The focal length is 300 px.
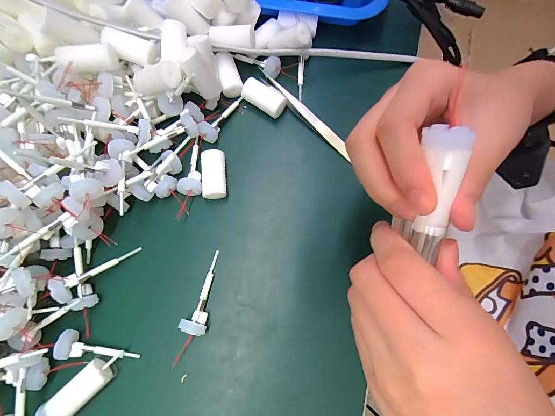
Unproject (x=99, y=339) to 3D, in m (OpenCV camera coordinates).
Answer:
(-0.141, 0.104, 0.240)

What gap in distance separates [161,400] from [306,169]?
221mm

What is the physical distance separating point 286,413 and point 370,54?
32.3cm

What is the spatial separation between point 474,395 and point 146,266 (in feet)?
0.775

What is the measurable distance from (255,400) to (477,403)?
6.67 inches

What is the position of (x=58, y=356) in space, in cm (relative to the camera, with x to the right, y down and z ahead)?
(-16.4, 11.1, 22.7)

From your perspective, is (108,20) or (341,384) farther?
(108,20)

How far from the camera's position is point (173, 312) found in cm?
25.0

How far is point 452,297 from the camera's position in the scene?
12.3 centimetres

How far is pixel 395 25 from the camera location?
314 mm

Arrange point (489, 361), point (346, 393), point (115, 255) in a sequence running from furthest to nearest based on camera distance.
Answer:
point (115, 255)
point (346, 393)
point (489, 361)

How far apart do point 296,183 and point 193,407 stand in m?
0.197

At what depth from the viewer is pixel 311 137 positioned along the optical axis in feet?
0.939

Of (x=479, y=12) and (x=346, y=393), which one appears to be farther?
(x=479, y=12)

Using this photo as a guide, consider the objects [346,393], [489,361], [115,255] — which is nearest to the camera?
[489,361]

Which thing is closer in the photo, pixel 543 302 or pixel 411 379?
pixel 411 379

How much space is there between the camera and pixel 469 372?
113mm

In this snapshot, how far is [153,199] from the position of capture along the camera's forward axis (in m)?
0.264

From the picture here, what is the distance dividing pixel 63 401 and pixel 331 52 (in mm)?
359

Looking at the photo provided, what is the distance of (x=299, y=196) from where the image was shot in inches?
10.63

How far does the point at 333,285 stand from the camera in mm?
252

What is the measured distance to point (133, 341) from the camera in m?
0.241

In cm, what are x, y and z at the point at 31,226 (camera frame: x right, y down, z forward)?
(-17.6, 1.3, 21.7)
